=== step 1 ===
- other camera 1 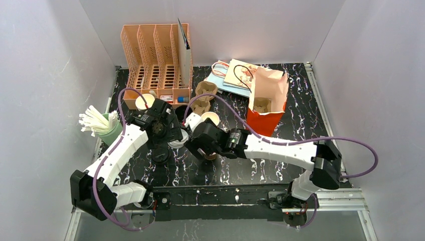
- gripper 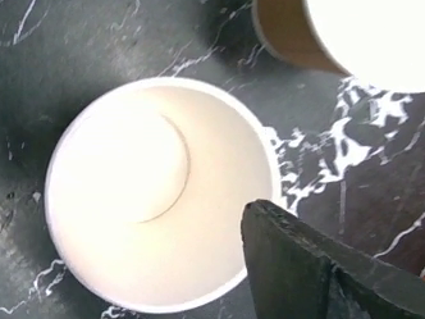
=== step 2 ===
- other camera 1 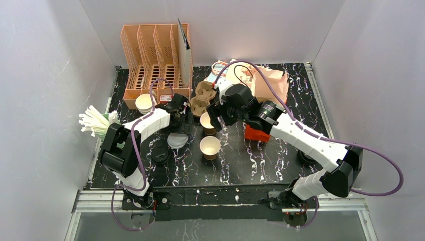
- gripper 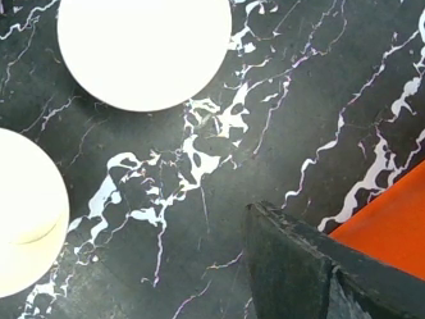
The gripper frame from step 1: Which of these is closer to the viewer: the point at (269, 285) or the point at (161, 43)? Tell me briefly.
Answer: Looks like the point at (269, 285).
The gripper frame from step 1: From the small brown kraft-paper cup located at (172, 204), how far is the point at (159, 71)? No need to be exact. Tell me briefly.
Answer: About 71 mm apart.
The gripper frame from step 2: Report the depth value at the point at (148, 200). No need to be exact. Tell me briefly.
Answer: The camera is 372 mm from the point at (148, 200).
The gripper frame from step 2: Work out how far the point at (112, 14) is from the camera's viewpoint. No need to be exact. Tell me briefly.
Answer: The point at (112, 14) sits about 275 mm away.
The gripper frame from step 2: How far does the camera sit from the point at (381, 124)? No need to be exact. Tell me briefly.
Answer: About 391 mm.
